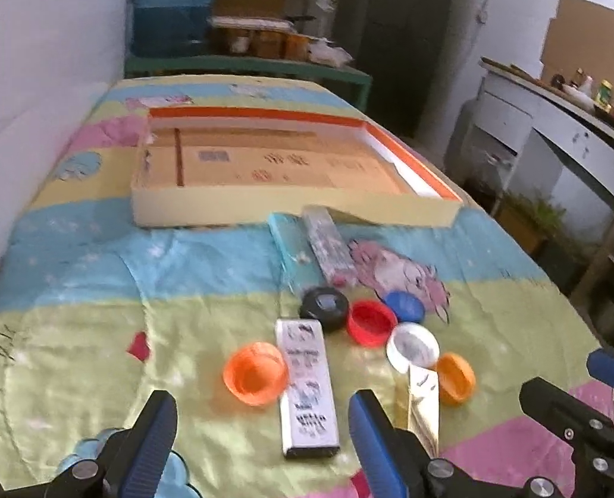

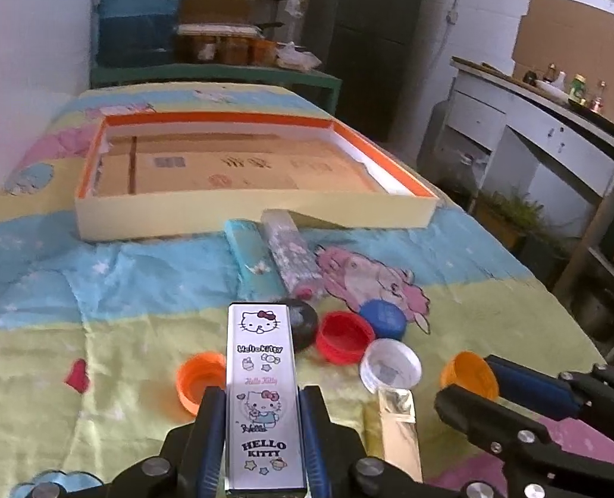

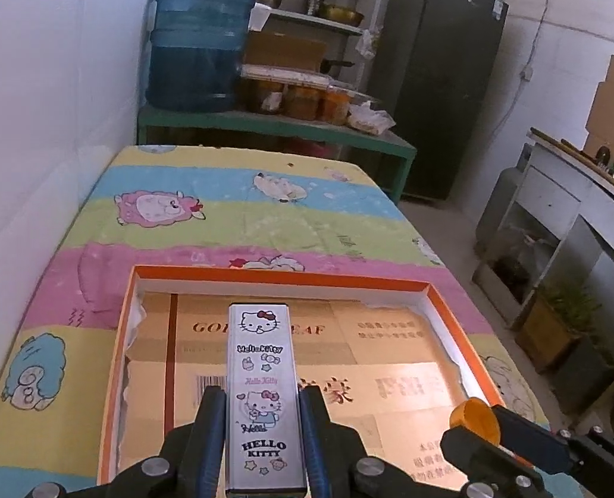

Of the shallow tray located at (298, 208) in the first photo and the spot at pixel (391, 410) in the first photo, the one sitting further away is the shallow tray located at (298, 208) in the first photo.
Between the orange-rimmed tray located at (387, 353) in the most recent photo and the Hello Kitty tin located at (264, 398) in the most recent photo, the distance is 222 mm.
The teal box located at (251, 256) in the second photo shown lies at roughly 224 mm from the camera.
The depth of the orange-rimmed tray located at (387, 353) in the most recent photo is 313 mm.
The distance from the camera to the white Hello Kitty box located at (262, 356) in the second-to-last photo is 126 mm.
